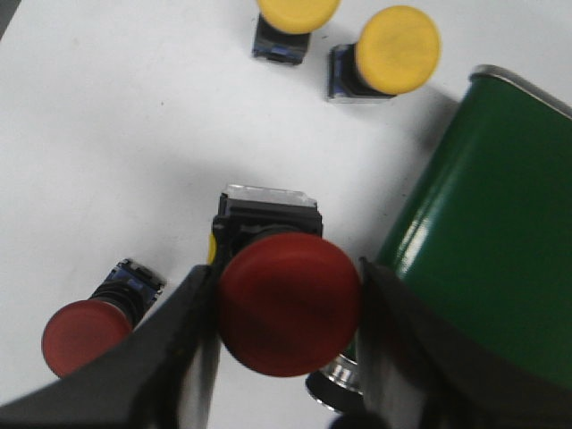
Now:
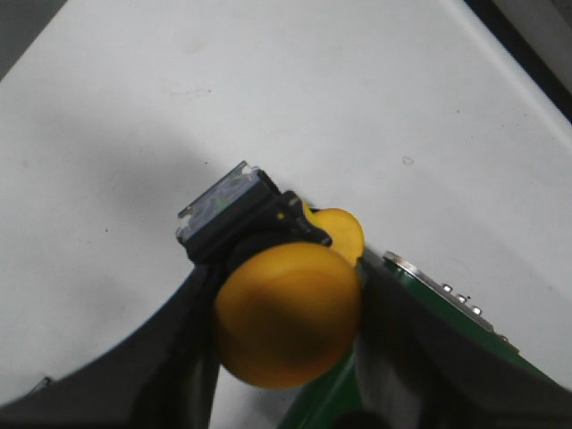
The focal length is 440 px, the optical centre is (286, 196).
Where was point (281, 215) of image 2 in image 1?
moved
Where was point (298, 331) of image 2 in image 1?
moved
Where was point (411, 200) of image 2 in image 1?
[499, 35]
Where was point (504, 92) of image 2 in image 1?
out of view
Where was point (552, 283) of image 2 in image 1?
out of view
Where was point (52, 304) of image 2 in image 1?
[126, 186]
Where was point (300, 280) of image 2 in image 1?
moved
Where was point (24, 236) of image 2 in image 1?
[89, 119]
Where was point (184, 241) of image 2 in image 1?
moved
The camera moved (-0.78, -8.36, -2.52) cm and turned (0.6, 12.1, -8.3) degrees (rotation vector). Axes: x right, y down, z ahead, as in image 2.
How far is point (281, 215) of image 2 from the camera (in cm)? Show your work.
Match in image 1: it moved, so can't triangulate
Estimated depth ~ 13.0 cm
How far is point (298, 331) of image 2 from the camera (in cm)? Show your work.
Match in image 1: it moved, so can't triangulate
Estimated depth ~ 10.1 cm
